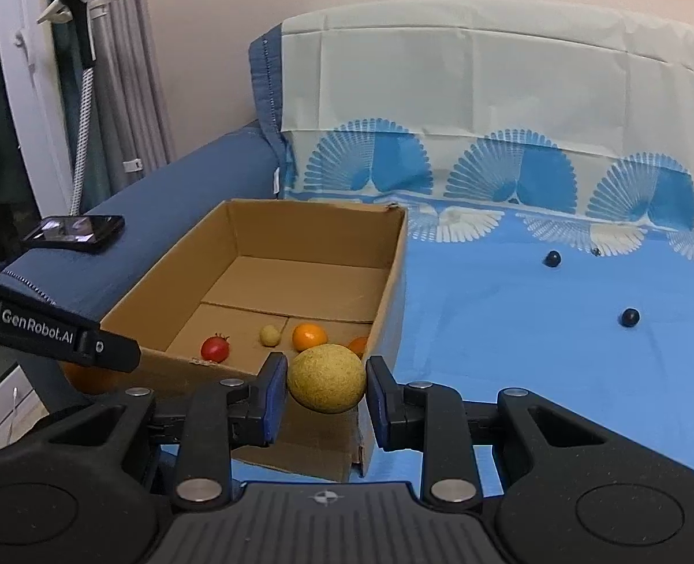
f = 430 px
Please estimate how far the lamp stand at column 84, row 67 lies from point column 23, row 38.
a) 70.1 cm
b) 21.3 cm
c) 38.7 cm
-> c
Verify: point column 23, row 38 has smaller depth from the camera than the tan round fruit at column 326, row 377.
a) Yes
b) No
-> b
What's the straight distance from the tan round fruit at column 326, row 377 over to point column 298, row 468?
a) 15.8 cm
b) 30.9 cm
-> b
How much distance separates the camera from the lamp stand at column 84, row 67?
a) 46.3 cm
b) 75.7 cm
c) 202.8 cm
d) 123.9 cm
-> b
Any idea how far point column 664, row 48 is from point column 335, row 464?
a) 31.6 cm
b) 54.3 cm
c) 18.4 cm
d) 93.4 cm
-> d
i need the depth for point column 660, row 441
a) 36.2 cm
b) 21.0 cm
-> a
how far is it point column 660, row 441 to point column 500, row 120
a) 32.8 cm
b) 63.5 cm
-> b
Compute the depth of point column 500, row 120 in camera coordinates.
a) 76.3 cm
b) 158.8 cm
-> a
